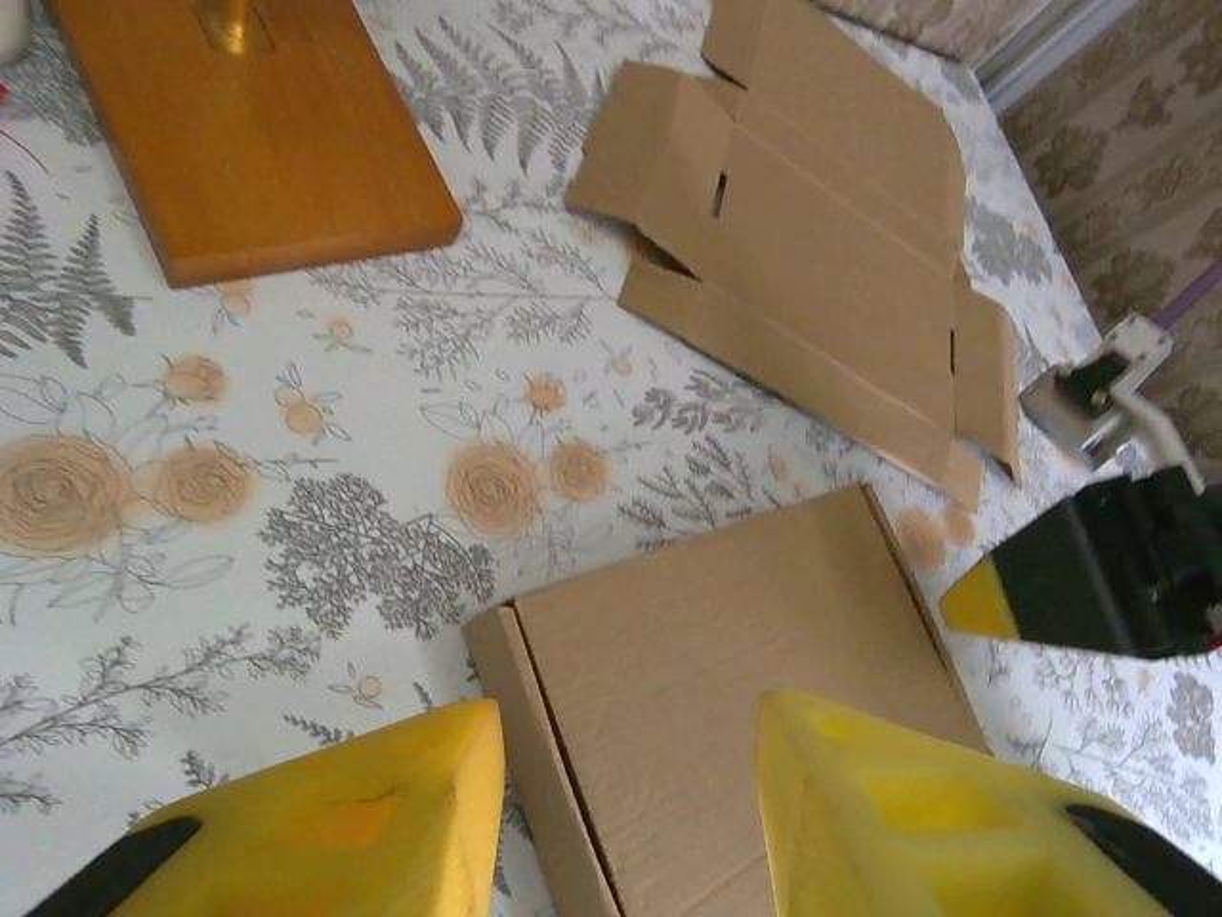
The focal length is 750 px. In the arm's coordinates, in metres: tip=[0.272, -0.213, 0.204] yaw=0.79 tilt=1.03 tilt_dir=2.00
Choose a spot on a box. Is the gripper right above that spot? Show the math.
Box: pixel (625, 673)
Where the gripper would land: (337, 800)
Error right in the picture ≈ 0.084 m
Error up in the picture ≈ 0.041 m
Picture right, in the arm's axes = (cos(yaw), sin(yaw)) = (cos(0.79), sin(0.79)) = (0.704, 0.710)
Picture up, in the arm's axes = (-sin(yaw), cos(yaw)) = (-0.710, 0.704)
Move = error right × picture right + error up × picture up = 0.084 × (0.704, 0.710) + 0.041 × (-0.710, 0.704) = (0.030, 0.089) m
New position = tip + move = (0.272, -0.213) + (0.030, 0.089) = (0.302, -0.124) m
Length of the move = √(0.030² + 0.089²) = 0.094 m
Lined up (within 0.02 m)? 0.094 ≥ 0.02, so no
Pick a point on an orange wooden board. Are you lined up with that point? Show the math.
Orange wooden board: pixel (281, 161)
Where the gripper would land: (337, 800)
Error right in the picture ≈ -0.063 m
Error up in the picture ≈ 0.230 m
Picture right, in the arm's axes = (cos(yaw), sin(yaw)) = (cos(0.79), sin(0.79)) = (0.704, 0.710)
Picture up, in the arm's axes = (-sin(yaw), cos(yaw)) = (-0.710, 0.704)
Move = error right × picture right + error up × picture up = -0.063 × (0.704, 0.710) + 0.230 × (-0.710, 0.704) = (-0.208, 0.117) m
New position = tip + move = (0.272, -0.213) + (-0.208, 0.117) = (0.064, -0.096) m
Length of the move = √((-0.208)² + 0.117²) = 0.239 m
Lined up (within 0.02 m)? 0.239 ≥ 0.02, so no
